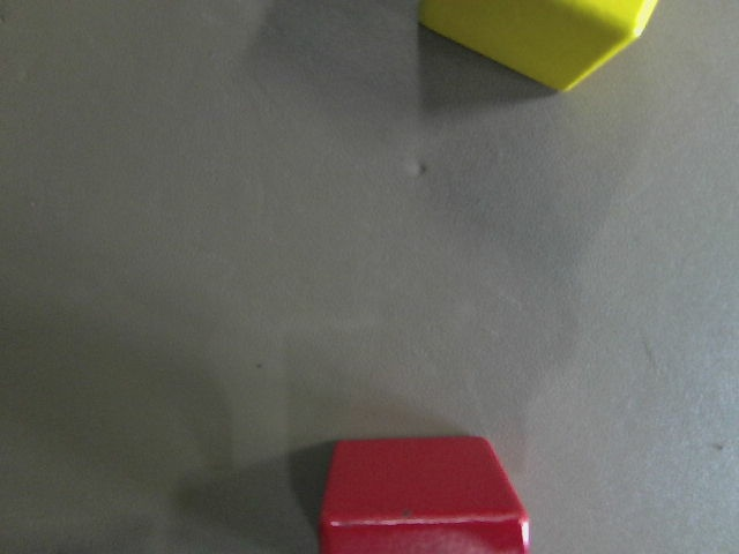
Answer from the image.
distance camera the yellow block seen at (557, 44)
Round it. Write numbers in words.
five inches
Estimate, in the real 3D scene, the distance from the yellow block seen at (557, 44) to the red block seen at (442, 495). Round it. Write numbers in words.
five inches
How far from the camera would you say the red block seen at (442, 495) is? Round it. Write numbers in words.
five inches
